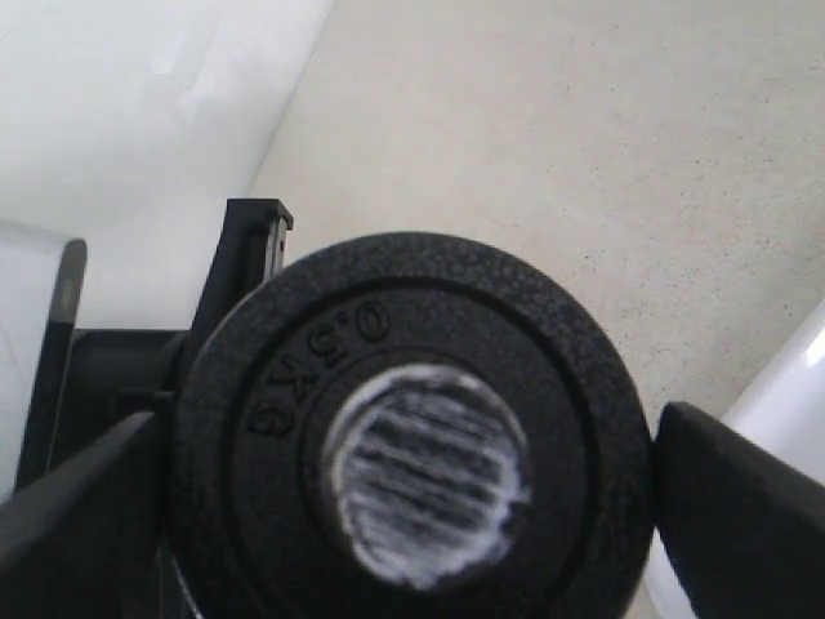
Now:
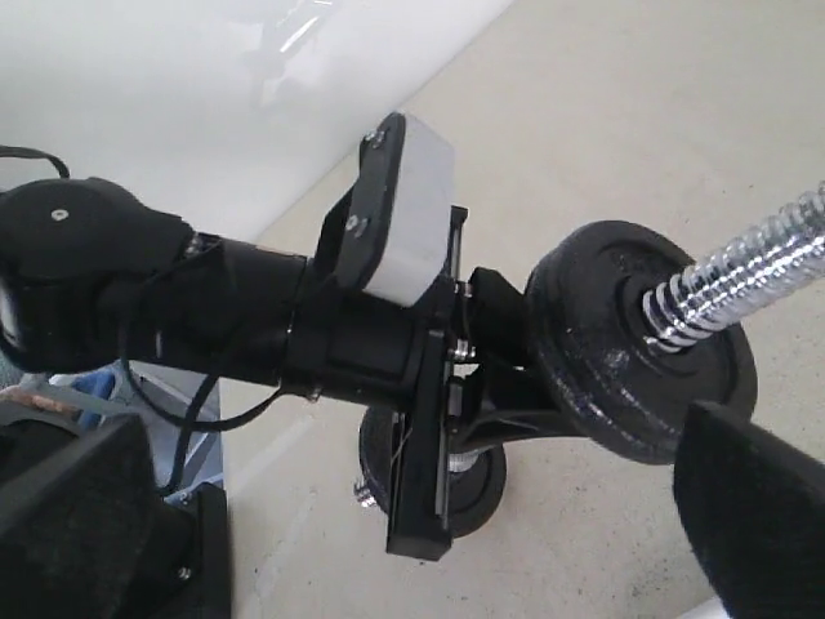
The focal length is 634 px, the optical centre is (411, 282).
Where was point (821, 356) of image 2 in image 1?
[734, 179]
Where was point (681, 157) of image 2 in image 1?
[555, 33]
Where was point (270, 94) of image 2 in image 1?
[160, 131]
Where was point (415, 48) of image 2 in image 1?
[285, 30]
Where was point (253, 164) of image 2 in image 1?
[175, 205]
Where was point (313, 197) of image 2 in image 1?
hidden
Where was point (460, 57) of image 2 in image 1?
[339, 21]
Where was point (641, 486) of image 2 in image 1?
hidden
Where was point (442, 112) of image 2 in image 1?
[338, 83]
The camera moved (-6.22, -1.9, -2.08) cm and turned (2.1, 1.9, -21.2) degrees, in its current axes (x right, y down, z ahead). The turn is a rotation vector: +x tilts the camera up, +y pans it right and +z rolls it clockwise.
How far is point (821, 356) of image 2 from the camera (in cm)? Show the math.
Same point in image 1: (734, 179)
Lens distortion: small
With the camera's turn undone = (734, 179) rotated by (-2.1, -1.9, 21.2) degrees = (719, 321)
Disparity in x = 719 - 821 = -102 px
Pixels from centre = 719 - 411 = 308 px
Depth = (focal length * move right - pixels from centre * move ahead) / disparity = (634 * (-6.22) - 308 * (-2.08)) / (-102) = (-3943.48 - (-640.64)) / (-102) = -3302.84 / (-102) = 32.4 cm
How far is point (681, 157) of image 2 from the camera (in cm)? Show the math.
Same point in image 1: (555, 33)
Lens distortion: small
With the camera's turn undone = (555, 33) rotated by (-2.1, -1.9, 21.2) degrees = (606, 124)
Disparity in x = 606 - 681 = -75 px
Pixels from centre = 606 - 411 = 195 px
Depth = (focal length * move right - pixels from centre * move ahead) / disparity = (634 * (-6.22) - 195 * (-2.08)) / (-75) = (-3943.48 - (-405.6)) / (-75) = -3537.88 / (-75) = 47.2 cm
